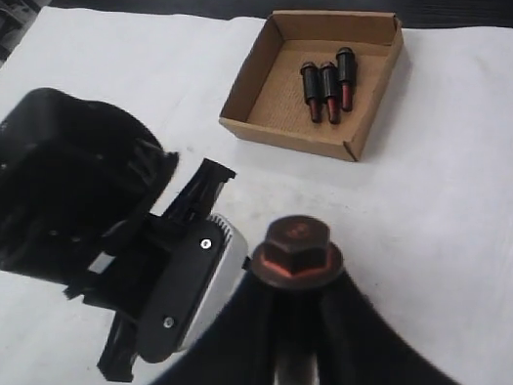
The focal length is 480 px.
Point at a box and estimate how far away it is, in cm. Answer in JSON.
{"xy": [291, 137], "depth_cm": 46.9}
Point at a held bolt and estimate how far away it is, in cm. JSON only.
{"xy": [298, 252], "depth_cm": 10.1}
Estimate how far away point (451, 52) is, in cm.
48.8
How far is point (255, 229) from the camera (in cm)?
47.9
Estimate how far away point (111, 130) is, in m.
0.25
